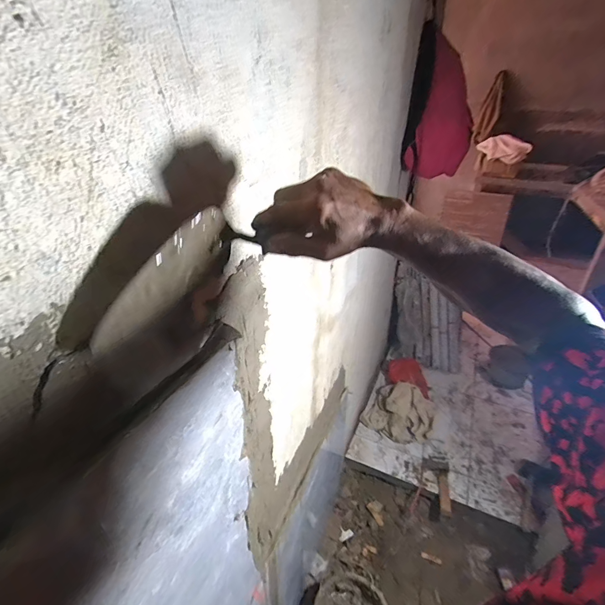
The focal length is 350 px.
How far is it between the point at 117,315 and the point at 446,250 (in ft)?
0.978

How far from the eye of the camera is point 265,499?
2.420ft

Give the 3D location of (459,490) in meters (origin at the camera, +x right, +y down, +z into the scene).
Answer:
(0.649, 0.777, 1.454)

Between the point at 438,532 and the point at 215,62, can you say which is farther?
the point at 438,532

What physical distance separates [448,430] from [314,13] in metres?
1.720

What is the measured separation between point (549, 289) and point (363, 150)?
68.8 cm

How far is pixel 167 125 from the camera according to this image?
308mm

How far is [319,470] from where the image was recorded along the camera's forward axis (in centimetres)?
153.1

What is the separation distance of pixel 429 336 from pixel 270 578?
5.206 feet

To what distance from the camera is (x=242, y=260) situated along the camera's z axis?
0.462 metres

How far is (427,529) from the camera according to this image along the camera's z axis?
1413mm

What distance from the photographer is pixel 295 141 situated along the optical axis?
0.537 m

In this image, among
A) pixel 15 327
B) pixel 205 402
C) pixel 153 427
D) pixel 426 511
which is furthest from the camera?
pixel 426 511

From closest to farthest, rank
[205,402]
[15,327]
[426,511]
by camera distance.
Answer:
1. [15,327]
2. [205,402]
3. [426,511]

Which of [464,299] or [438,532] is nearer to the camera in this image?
[464,299]

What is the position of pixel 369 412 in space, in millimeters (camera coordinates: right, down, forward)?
(343, 561, 1795)

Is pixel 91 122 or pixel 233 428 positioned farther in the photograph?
pixel 233 428

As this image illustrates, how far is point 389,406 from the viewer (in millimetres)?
1718

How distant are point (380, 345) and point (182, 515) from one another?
1.790m

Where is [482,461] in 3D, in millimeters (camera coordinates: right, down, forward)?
(806, 713, 1581)

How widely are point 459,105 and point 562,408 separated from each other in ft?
4.226

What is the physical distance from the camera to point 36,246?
0.751 feet

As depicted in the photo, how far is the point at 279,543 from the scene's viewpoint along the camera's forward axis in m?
0.825
